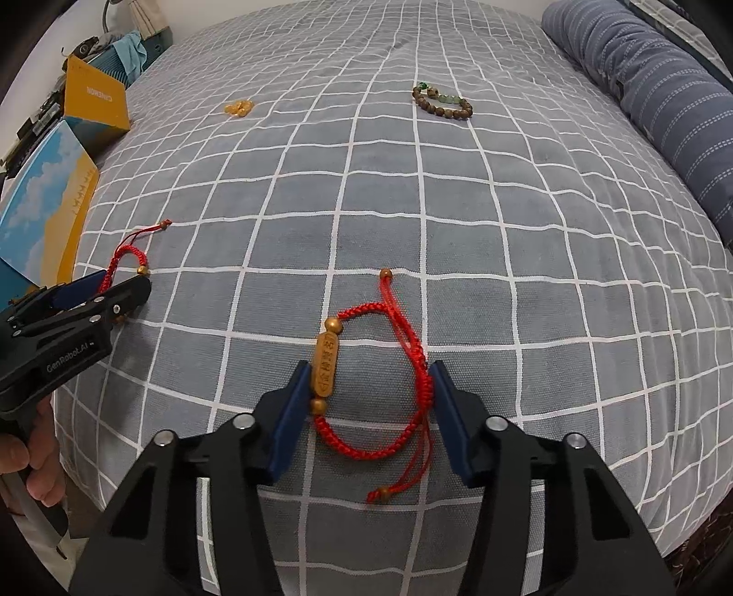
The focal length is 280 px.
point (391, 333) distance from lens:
5 in.
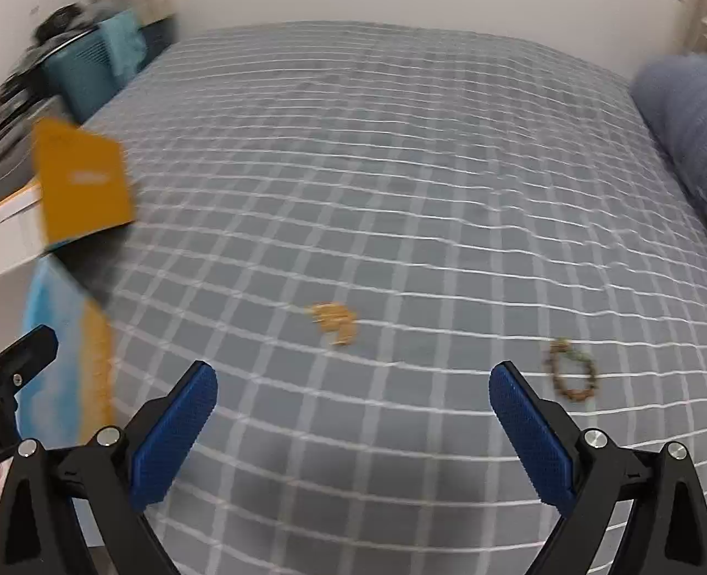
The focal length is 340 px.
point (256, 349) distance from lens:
11 in.
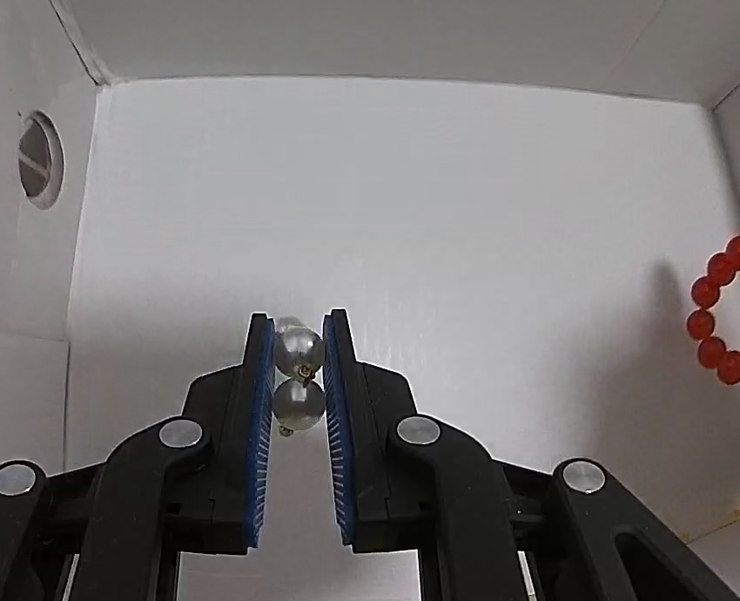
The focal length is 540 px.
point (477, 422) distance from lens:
8 in.
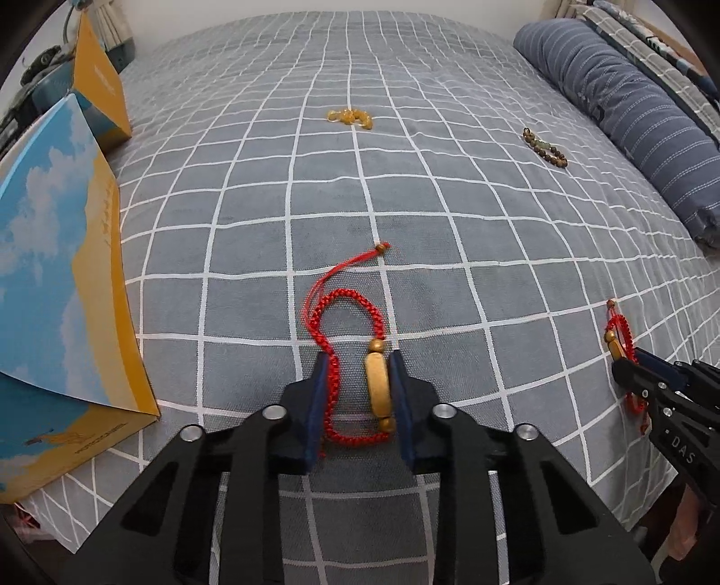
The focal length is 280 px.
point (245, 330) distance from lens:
5 in.
